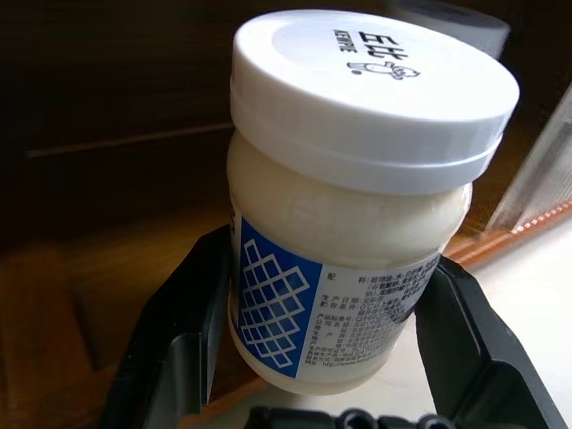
depth reading for the spot at [314, 16] = 8.6 cm
estimated depth of the spot at [404, 48] = 7.8 cm
sensor-to-bottle at [359, 205] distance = 6.4 cm
the spot at [281, 178] range from camera = 6.7 cm
distance camera to the spot at [334, 30] = 8.1 cm
closest between the spot at [434, 375] and the spot at [377, 221] = the spot at [377, 221]
the spot at [196, 404] distance from viewpoint = 7.9 cm
